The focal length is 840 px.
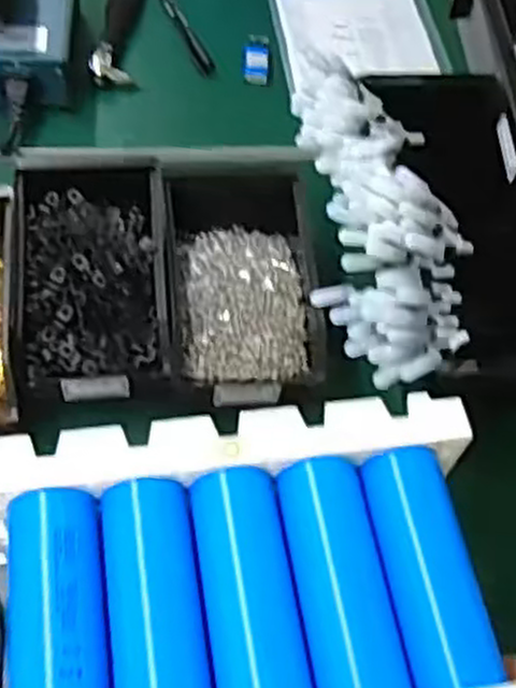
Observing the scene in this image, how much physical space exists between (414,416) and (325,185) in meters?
0.229

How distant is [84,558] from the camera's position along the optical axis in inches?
14.59

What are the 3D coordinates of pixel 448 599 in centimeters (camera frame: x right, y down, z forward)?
(8.5, 11.4, 37.7)

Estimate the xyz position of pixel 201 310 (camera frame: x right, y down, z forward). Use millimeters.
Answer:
(-40, -24, 584)

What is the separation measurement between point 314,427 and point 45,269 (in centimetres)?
25.8

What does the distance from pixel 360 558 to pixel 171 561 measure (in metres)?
0.087

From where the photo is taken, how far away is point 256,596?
0.371 meters

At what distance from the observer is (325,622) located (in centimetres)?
36.9

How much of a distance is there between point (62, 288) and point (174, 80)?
312 millimetres

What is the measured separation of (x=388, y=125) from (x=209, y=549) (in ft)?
1.188

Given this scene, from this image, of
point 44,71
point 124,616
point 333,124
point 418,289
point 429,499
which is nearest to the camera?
point 124,616

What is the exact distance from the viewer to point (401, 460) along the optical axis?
41.1cm

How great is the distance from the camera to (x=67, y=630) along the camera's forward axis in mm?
350

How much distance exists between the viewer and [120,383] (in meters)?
0.559

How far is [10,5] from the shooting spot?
0.698 m

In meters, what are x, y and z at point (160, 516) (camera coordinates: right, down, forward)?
(-0.045, 0.080, 0.387)

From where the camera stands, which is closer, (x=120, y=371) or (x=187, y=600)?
(x=187, y=600)

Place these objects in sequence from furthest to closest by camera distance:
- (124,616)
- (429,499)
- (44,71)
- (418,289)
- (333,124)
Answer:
(44,71) > (333,124) > (418,289) > (429,499) > (124,616)

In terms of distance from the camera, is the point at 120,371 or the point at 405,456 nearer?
the point at 405,456

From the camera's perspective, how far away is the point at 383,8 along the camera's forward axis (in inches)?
34.12

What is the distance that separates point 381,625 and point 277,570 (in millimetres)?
51

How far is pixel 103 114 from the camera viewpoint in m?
0.752

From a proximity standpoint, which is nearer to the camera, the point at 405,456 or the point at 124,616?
the point at 124,616
